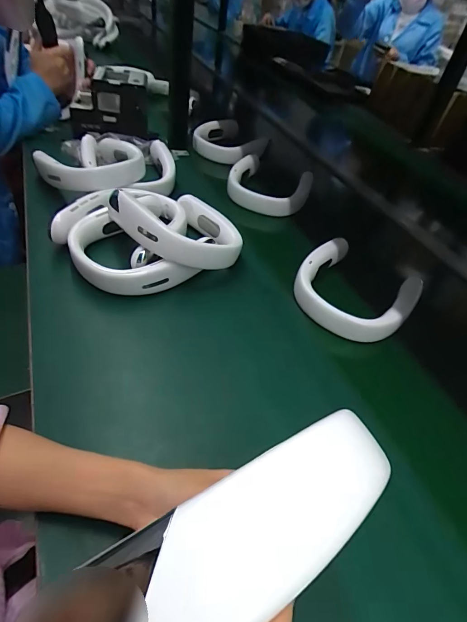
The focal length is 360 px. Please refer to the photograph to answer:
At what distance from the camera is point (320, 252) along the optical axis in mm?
635

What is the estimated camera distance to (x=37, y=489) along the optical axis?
1.016 feet

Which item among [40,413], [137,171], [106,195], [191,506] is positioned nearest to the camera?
[191,506]

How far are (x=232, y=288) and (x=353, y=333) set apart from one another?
0.208 meters

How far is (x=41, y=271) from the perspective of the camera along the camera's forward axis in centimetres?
55.6

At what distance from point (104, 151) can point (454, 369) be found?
5.474ft

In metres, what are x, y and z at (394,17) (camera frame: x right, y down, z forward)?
(0.869, -1.587, 1.935)

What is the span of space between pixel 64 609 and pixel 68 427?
0.260m

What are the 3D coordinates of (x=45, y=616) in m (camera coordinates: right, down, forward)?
(-0.081, 0.132, 0.155)

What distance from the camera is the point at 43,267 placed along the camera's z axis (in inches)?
22.13

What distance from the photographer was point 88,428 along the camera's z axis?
1.314 ft

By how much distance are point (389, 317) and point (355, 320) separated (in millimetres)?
55

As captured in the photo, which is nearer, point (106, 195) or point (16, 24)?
point (106, 195)

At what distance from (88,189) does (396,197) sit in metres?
1.305

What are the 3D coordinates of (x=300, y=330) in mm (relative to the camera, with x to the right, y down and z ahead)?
(112, 32, 598)

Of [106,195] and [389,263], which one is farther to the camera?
[389,263]

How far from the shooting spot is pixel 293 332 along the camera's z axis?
23.38 inches

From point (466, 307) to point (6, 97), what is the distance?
1821 mm

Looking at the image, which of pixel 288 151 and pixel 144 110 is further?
pixel 288 151

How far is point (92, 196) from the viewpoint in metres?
0.631

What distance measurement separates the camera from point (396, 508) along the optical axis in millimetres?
476

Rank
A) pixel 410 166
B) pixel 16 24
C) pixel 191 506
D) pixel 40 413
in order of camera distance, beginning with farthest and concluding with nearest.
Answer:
pixel 410 166
pixel 16 24
pixel 40 413
pixel 191 506

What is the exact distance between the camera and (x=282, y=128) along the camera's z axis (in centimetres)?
126.6
